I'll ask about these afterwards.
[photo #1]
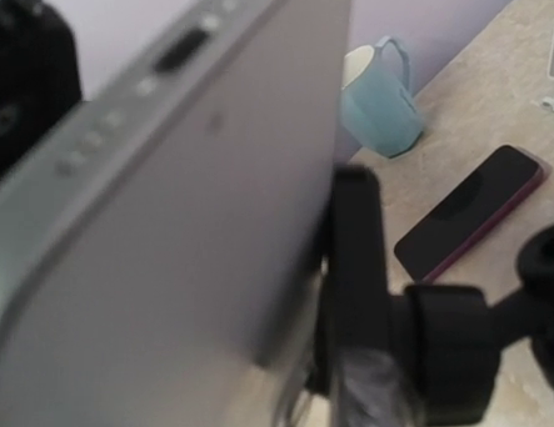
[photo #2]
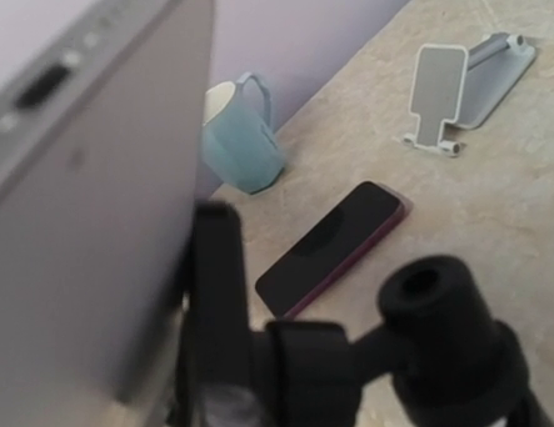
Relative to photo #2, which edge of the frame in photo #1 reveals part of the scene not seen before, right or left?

left

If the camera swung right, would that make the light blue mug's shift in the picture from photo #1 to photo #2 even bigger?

yes

